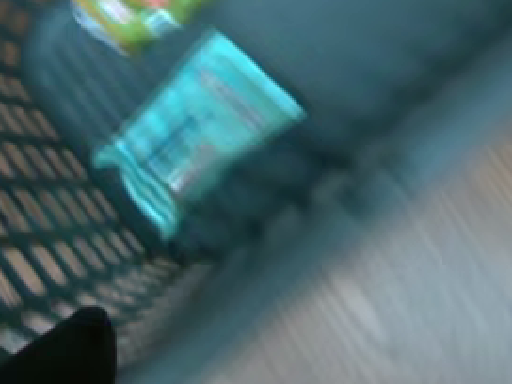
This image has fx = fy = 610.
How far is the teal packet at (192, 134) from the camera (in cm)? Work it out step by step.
True size: about 12.7 cm
Endpoints: (131, 193), (260, 70)
Size in the image = sqrt((260 - 131)^2 + (193 - 70)^2) = 178 px
Distance = focal length * true size / size in the image = 610 * 12.7 / 178 = 43.5 cm
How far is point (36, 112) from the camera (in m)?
0.421
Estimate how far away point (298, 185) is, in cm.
43.7
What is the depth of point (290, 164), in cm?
44.0
